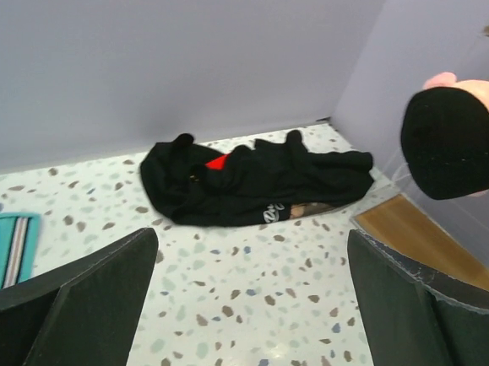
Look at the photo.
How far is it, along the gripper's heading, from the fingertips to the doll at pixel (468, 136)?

approx. 12.4 centimetres

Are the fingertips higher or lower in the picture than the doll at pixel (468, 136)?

lower

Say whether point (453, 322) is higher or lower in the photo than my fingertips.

lower

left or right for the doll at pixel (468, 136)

right

